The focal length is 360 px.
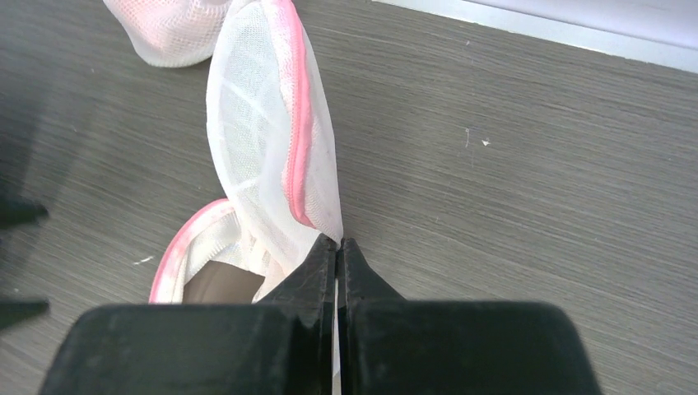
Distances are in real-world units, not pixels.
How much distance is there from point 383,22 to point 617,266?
0.994 ft

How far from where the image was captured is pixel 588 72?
31.1cm

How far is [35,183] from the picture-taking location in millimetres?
401

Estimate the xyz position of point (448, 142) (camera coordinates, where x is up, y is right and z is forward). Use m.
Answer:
(0.054, 0.095, 0.326)

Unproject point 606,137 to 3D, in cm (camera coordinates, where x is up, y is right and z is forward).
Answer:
(5.5, 22.4, 30.2)

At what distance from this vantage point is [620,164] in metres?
0.298

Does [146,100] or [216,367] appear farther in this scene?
[146,100]

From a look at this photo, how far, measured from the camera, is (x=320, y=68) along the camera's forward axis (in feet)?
1.171

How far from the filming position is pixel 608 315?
28.6 centimetres

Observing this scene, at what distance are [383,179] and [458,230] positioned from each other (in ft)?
0.264

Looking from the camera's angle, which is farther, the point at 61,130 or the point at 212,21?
the point at 61,130

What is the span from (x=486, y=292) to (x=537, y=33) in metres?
0.241

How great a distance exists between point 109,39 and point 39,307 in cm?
36.1

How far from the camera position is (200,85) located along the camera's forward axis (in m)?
0.379

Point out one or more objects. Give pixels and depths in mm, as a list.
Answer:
- counter (510,182): 312 mm

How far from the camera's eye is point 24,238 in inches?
15.54

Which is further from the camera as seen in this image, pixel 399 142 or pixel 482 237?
pixel 399 142

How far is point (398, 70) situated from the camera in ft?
1.124
